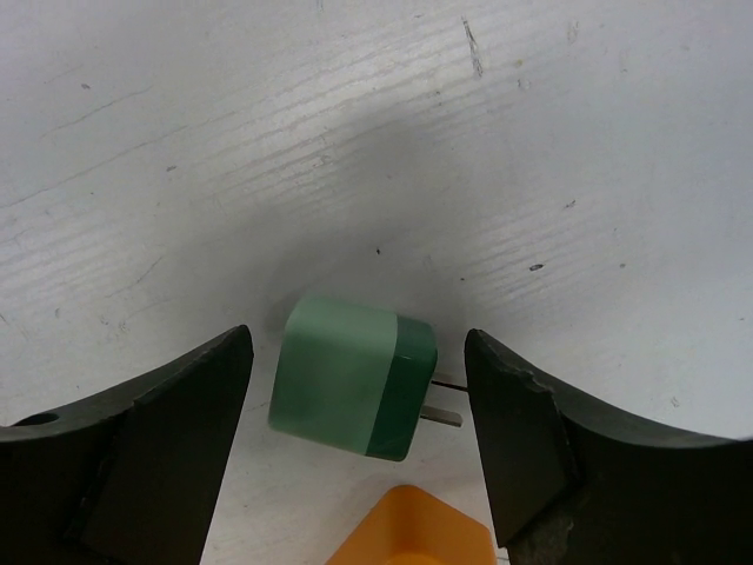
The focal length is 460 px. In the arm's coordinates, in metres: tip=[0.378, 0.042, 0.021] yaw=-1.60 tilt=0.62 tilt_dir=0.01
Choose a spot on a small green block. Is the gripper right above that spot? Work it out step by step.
Small green block: at (357, 365)
Where the gripper would land: (357, 340)
Gap right in the image ≈ 0.002 m
Gap up in the image ≈ 0.000 m
Image right, in the arm's axes = (cos(yaw), sin(yaw)) = (cos(-1.60), sin(-1.60)) = (-0.029, -1.000)
Image up, in the arm's axes = (-sin(yaw), cos(yaw)) = (1.000, -0.029)
Move = gap right × image right + gap up × image up = 0.002 × (-0.029, -1.000) + 0.000 × (1.000, -0.029) = (0.000, -0.002) m
Goal = tip + move = (0.378, 0.042) + (0.000, -0.002) = (0.378, 0.040) m
Length of the move = √(0.000² + (-0.002)²) = 0.002 m
Lined up (within 0.02 m)? 0.002 < 0.02, so yes
